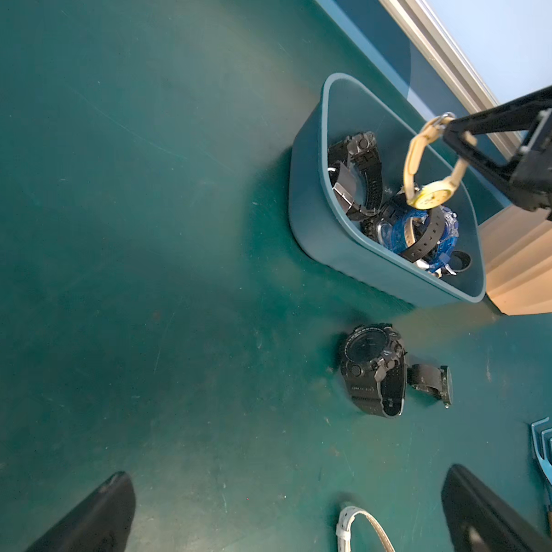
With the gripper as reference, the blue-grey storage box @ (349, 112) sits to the right.
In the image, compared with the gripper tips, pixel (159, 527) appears lower.
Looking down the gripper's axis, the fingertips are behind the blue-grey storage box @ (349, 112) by 27 centimeters.
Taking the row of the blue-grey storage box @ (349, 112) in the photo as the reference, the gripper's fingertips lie below it.
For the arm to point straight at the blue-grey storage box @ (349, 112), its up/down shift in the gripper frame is 10 centimeters up.
